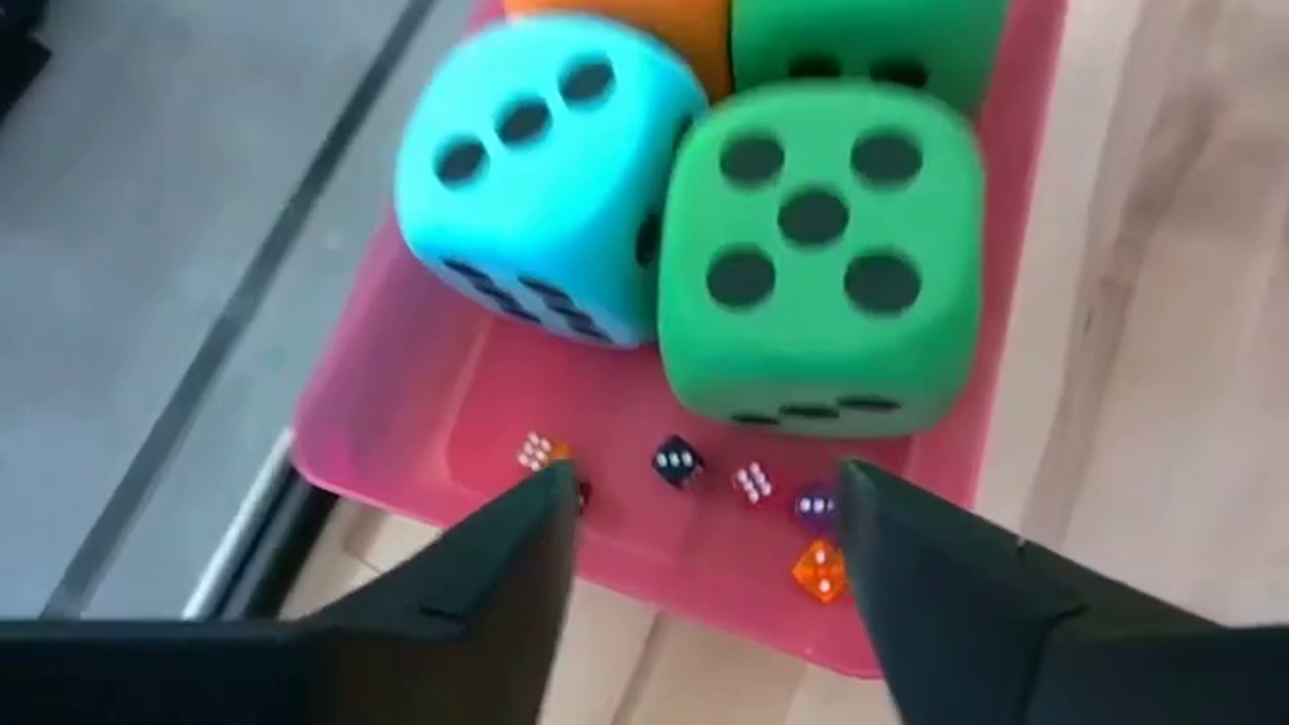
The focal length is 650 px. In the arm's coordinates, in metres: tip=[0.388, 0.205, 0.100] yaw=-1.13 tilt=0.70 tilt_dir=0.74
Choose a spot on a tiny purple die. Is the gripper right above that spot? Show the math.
Tiny purple die: at (816, 500)
Where the gripper would land: (767, 532)
Gap right in the picture ≈ 0.016 m
Gap up in the picture ≈ 0.009 m
Picture right, in the arm's axes = (cos(yaw), sin(yaw)) = (cos(-1.13), sin(-1.13)) = (0.427, -0.904)
Picture up, in the arm's axes = (-sin(yaw), cos(yaw)) = (0.904, 0.427)
Move = gap right × picture right + gap up × picture up = 0.016 × (0.427, -0.904) + 0.009 × (0.904, 0.427) = (0.015, -0.011) m
Target = tip + move = (0.388, 0.205) + (0.015, -0.011) = (0.403, 0.194) m
Length of the move = √(0.015² + (-0.011)²) = 0.019 m
Lined up (within 0.02 m)? 0.019 < 0.02, so yes
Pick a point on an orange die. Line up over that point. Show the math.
Orange die: at (820, 564)
Where the gripper would land: (767, 532)
Gap right in the picture ≈ 0.016 m
Gap up in the picture ≈ -0.011 m
Picture right, in the arm's axes = (cos(yaw), sin(yaw)) = (cos(-1.13), sin(-1.13)) = (0.427, -0.904)
Picture up, in the arm's axes = (-sin(yaw), cos(yaw)) = (0.904, 0.427)
Move = gap right × picture right + gap up × picture up = 0.016 × (0.427, -0.904) + (-0.011) × (0.904, 0.427) = (-0.003, -0.019) m
Target = tip + move = (0.388, 0.205) + (-0.003, -0.019) = (0.385, 0.186) m
Length of the move = √((-0.003)² + (-0.019)²) = 0.019 m
Lined up before moving (within 0.02 m)? 0.019 < 0.02, so yes
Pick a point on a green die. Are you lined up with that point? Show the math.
Green die: at (820, 264)
Where the gripper would land: (767, 532)
Gap right in the picture ≈ 0.022 m
Gap up in the picture ≈ 0.055 m
Picture right, in the arm's axes = (cos(yaw), sin(yaw)) = (cos(-1.13), sin(-1.13)) = (0.427, -0.904)
Picture up, in the arm's axes = (-sin(yaw), cos(yaw)) = (0.904, 0.427)
Move = gap right × picture right + gap up × picture up = 0.022 × (0.427, -0.904) + 0.055 × (0.904, 0.427) = (0.059, 0.004) m
Target = tip + move = (0.388, 0.205) + (0.059, 0.004) = (0.447, 0.209) m
Length of the move = √(0.059² + 0.004²) = 0.059 m
Lined up (within 0.02 m)? 0.059 ≥ 0.02, so no
